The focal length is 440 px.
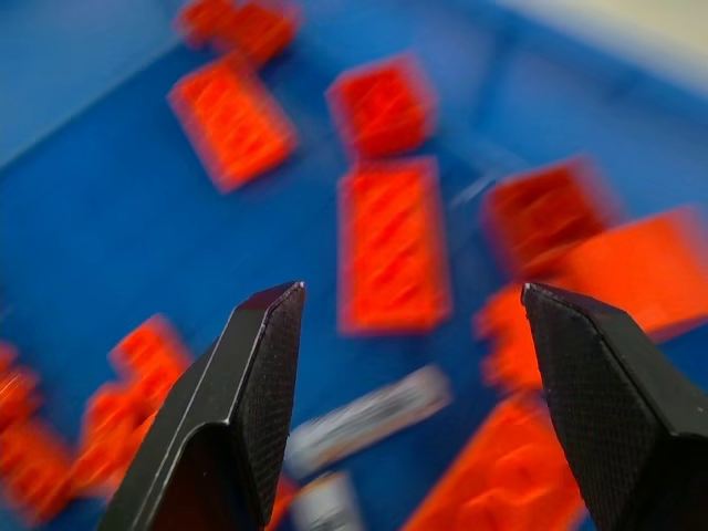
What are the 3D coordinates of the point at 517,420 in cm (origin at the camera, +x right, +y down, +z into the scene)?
(5.0, 4.6, 12.9)

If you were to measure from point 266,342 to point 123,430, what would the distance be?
0.102 meters

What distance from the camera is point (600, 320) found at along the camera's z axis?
7.5 cm

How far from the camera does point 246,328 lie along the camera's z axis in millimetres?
74

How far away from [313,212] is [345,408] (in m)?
0.078

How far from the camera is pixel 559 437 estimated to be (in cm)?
8.5

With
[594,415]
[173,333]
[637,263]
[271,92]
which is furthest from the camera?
[271,92]

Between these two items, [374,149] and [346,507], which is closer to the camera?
[346,507]

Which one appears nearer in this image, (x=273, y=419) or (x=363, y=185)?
(x=273, y=419)

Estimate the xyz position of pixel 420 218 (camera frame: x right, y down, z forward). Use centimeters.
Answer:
(2.7, -1.8, 16.4)

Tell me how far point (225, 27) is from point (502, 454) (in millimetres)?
229

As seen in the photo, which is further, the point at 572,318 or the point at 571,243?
the point at 571,243

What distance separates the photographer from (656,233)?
135 millimetres

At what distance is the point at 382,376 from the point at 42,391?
0.127m

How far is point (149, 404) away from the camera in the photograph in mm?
148

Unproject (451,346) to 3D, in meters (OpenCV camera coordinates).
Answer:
(0.035, 0.028, 0.150)

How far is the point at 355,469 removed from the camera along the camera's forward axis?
138mm

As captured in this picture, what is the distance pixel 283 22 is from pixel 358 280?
0.477 ft

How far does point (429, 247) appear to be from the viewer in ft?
0.525

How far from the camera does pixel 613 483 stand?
67 mm

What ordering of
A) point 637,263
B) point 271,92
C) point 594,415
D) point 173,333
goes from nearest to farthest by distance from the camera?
point 594,415
point 637,263
point 173,333
point 271,92

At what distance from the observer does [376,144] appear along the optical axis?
0.593 ft

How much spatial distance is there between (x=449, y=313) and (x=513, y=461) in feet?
0.168
